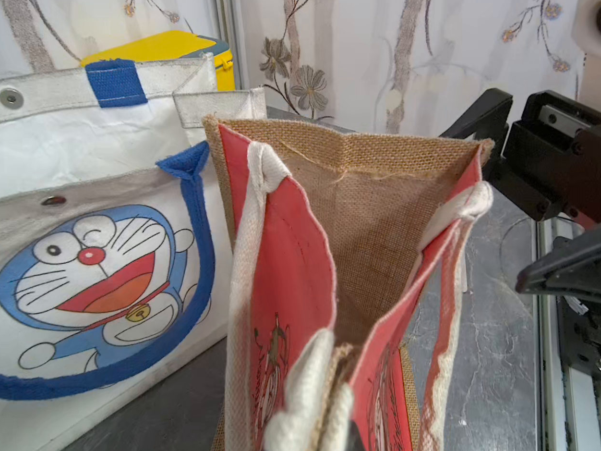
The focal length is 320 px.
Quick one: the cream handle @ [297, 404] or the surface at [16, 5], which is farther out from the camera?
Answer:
the surface at [16, 5]
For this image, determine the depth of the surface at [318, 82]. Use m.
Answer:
0.655 m
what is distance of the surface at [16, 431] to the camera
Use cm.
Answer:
26.2 cm
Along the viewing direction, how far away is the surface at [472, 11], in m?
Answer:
0.474 m
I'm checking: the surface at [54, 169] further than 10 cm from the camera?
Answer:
yes
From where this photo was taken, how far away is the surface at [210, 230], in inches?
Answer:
10.5 in
